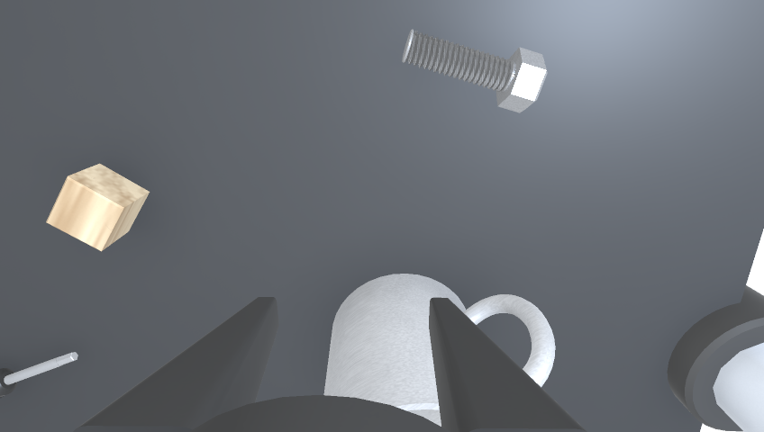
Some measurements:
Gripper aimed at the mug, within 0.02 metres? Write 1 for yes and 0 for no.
0

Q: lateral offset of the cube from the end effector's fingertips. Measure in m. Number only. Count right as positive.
-0.129

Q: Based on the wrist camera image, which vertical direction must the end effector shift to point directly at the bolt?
up

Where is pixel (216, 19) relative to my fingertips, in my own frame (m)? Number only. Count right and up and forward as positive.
(-0.071, 0.092, 0.110)

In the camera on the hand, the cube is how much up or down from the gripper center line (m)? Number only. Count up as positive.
0.008

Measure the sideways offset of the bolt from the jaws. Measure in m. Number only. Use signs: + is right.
0.056

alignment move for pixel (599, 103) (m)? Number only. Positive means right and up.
(0.124, 0.051)

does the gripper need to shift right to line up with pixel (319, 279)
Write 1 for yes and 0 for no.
0

